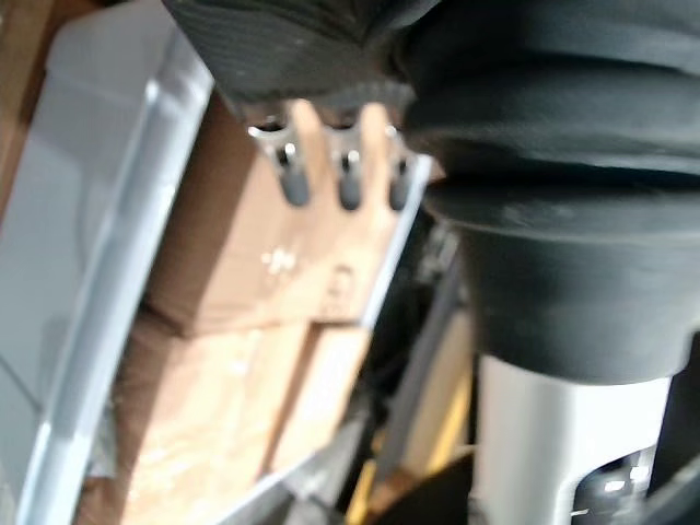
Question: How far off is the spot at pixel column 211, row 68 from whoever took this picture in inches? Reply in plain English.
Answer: Measured from the camera, the spot at pixel column 211, row 68 is 3.6in away.

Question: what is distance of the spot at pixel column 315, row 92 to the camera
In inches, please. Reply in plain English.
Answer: The range from the camera to the spot at pixel column 315, row 92 is 3.9in.

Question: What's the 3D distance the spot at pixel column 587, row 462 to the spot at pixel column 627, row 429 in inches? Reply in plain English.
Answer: Between the spot at pixel column 587, row 462 and the spot at pixel column 627, row 429, the distance is 0.4in.

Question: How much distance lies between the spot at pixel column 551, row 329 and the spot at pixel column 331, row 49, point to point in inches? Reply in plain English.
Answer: The direct distance between the spot at pixel column 551, row 329 and the spot at pixel column 331, row 49 works out to 3.2in.

